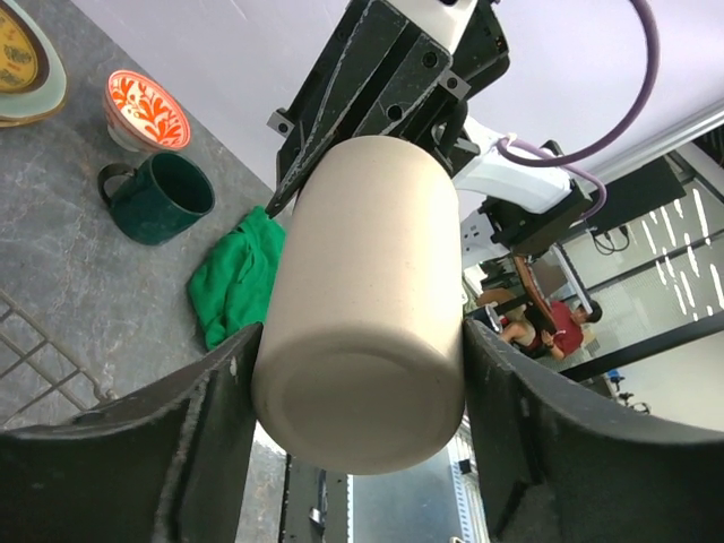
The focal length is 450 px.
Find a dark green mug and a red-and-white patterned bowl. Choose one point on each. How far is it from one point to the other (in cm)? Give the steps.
Dark green mug: at (162, 197), depth ~ 47.8 cm
Red-and-white patterned bowl: at (134, 96), depth ~ 59.1 cm
Offset in the image plane ~ 18.0 cm
Depth offset = 59.1 - 47.8 = 11.3 cm
Total distance = sqrt(offset in the image plane**2 + depth offset**2) = sqrt(18.0**2 + 11.3**2) = 21.3 cm
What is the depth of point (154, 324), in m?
0.494
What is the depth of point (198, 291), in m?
0.548
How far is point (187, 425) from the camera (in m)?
0.080
